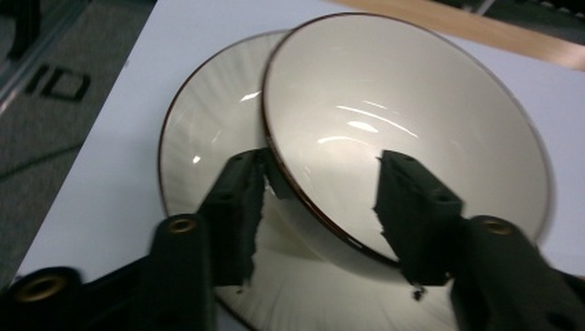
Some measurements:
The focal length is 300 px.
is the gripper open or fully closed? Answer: open, around the rim
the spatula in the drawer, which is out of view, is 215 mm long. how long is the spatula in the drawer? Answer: the spatula is 215 mm long.
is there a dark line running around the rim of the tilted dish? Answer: yes, its rim has a dark brown edge.
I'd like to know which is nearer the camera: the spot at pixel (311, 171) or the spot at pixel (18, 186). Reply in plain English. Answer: The spot at pixel (311, 171) is closest.
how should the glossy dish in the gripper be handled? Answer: gently, it could chip
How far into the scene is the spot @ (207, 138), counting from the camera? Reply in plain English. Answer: Somewhere near 0.154 m.
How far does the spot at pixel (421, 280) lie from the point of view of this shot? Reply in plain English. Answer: 0.078 m or so.
